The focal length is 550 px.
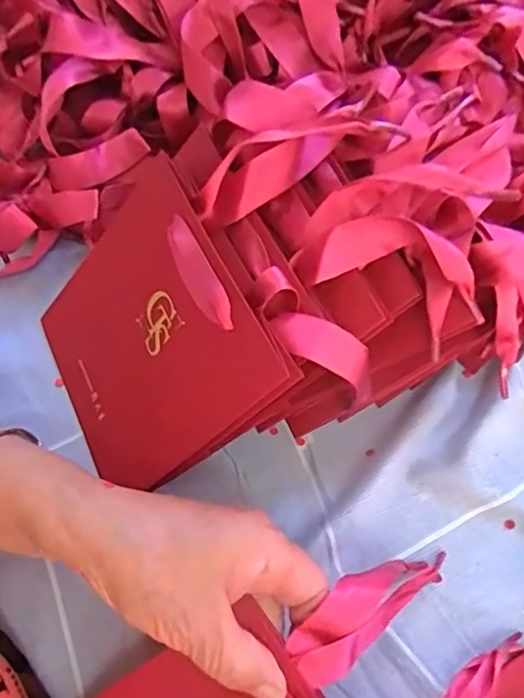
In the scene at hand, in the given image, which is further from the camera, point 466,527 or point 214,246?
point 466,527

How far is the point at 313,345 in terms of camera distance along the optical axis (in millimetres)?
250

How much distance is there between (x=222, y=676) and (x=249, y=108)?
0.829ft

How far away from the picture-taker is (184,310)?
0.896ft

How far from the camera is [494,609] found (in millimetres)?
284

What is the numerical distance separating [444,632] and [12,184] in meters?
0.383

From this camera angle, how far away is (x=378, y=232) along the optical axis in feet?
0.853

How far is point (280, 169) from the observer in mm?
274

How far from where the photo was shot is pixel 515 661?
26.8 cm

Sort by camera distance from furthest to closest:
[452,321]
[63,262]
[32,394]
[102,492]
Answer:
[63,262] → [32,394] → [452,321] → [102,492]

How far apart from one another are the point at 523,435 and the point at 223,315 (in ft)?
0.632

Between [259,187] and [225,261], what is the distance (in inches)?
1.52

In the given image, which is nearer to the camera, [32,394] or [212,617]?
[212,617]

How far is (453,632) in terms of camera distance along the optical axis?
0.278 m

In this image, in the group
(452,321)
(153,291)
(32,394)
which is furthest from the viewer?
(32,394)

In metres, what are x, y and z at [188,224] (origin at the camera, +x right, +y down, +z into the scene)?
(-0.038, -0.059, 0.279)

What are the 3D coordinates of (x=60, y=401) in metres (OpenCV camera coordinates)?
(-0.124, 0.034, 0.327)

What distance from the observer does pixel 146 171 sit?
0.308 meters

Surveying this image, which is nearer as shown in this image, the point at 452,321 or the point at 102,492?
the point at 102,492

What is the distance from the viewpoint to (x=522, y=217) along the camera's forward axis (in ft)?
0.936

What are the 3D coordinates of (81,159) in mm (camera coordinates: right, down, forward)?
(-114, -115, 353)

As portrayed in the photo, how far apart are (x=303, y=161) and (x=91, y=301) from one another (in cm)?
14.2

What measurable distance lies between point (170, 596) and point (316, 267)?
6.13 inches
